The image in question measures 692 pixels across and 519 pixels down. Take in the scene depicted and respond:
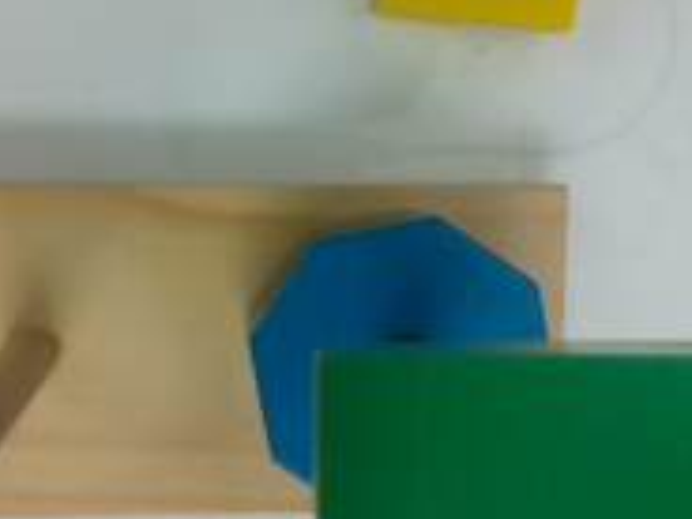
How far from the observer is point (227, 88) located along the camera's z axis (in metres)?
0.309

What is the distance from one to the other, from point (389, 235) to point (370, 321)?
2.1cm

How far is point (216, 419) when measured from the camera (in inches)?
11.77

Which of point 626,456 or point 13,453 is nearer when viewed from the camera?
point 626,456

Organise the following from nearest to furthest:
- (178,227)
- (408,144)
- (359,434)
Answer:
1. (359,434)
2. (178,227)
3. (408,144)

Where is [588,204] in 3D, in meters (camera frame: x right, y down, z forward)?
(0.067, -0.015, 0.323)

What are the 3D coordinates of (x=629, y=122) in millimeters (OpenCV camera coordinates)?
(78, -38, 322)

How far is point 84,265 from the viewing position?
11.47 inches

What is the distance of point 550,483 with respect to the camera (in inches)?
4.44

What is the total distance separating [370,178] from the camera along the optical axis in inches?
12.42

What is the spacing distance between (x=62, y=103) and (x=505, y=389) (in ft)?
0.719

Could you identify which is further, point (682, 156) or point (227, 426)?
point (682, 156)

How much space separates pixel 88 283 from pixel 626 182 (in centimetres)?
14.9

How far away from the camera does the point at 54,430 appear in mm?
295

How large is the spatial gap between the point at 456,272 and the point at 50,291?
0.103 meters

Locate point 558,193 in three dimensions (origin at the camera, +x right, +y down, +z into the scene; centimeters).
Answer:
(5.5, -1.7, 30.4)

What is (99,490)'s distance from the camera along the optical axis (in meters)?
0.298

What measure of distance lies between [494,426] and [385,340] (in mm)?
159

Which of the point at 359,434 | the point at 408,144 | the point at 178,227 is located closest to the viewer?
the point at 359,434

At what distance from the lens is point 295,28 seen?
309mm

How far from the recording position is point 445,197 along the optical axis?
0.302m

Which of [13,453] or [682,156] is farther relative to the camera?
[682,156]
